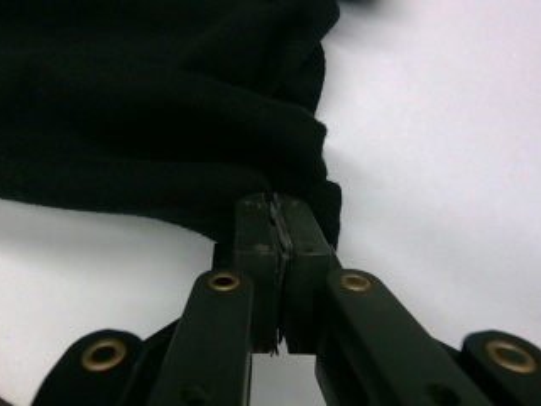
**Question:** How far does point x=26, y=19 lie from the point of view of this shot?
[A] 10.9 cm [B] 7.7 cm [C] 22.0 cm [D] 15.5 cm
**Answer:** D

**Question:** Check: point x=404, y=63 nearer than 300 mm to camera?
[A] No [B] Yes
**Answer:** B

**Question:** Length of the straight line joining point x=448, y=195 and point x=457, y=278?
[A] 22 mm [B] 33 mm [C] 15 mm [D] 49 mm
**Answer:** B

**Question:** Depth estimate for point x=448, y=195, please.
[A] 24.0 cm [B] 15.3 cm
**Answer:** B

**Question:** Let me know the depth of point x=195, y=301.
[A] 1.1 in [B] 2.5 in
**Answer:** B

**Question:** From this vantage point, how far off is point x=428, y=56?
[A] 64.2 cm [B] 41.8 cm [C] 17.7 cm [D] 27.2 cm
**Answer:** C

